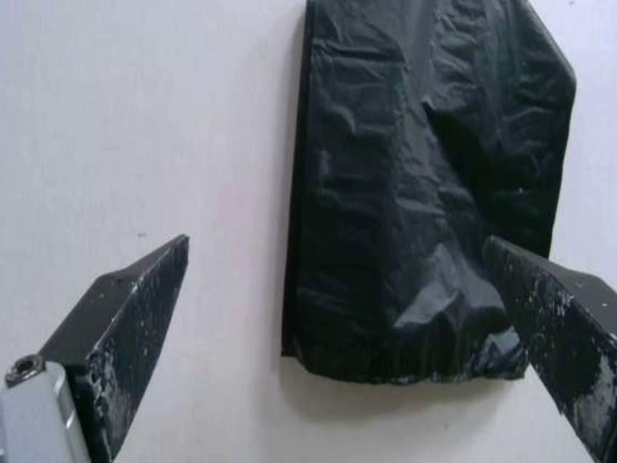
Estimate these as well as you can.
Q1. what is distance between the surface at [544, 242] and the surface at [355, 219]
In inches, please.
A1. The straight-line distance between the surface at [544, 242] and the surface at [355, 219] is 9.1 inches.

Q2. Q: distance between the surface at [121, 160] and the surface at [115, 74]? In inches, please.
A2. The surface at [121, 160] and the surface at [115, 74] sit about 2.5 inches from each other.

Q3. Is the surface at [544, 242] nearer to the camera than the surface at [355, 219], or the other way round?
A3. Comparing the surface at [355, 219] with the surface at [544, 242], the nearer to the camera is the surface at [355, 219].

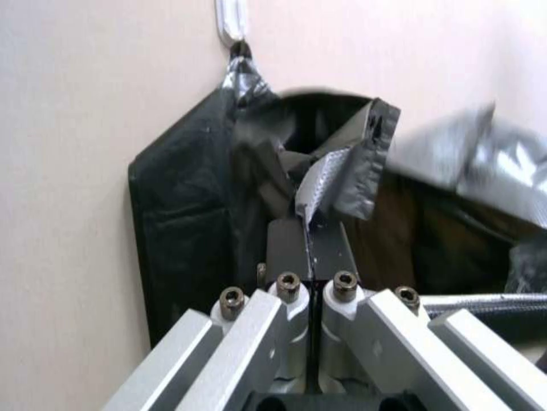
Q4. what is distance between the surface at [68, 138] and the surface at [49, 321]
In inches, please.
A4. The straight-line distance between the surface at [68, 138] and the surface at [49, 321] is 5.6 inches.

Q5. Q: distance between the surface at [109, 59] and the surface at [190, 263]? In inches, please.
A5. The surface at [109, 59] and the surface at [190, 263] sit about 7.5 inches from each other.

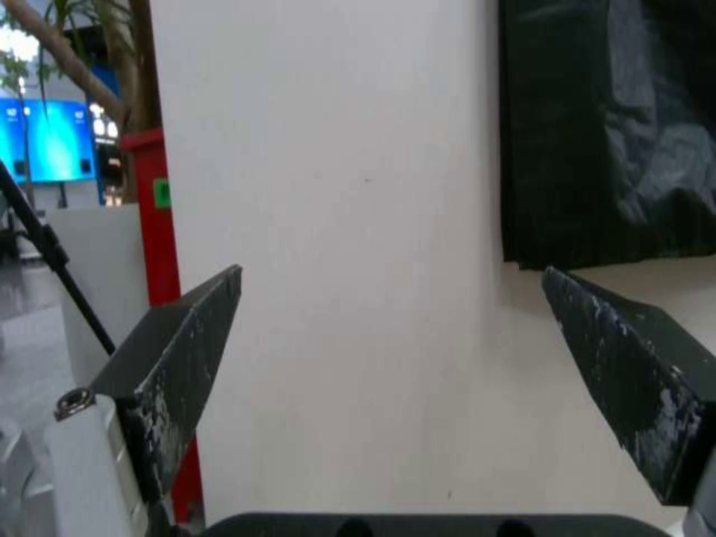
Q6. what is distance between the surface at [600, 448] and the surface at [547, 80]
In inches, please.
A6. The straight-line distance between the surface at [600, 448] and the surface at [547, 80] is 13.6 inches.

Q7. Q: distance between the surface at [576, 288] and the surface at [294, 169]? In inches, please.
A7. The surface at [576, 288] and the surface at [294, 169] sit about 15.8 inches from each other.

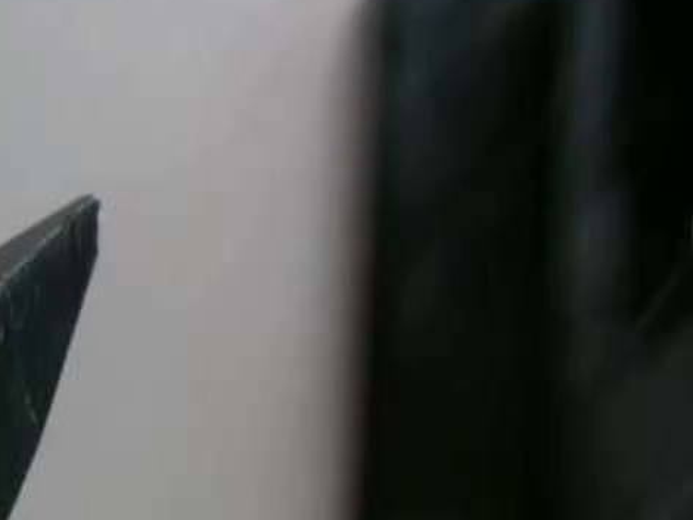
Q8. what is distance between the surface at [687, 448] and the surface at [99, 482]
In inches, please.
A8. The straight-line distance between the surface at [687, 448] and the surface at [99, 482] is 11.9 inches.

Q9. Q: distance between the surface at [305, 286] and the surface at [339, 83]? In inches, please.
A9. The surface at [305, 286] and the surface at [339, 83] sit about 3.4 inches from each other.

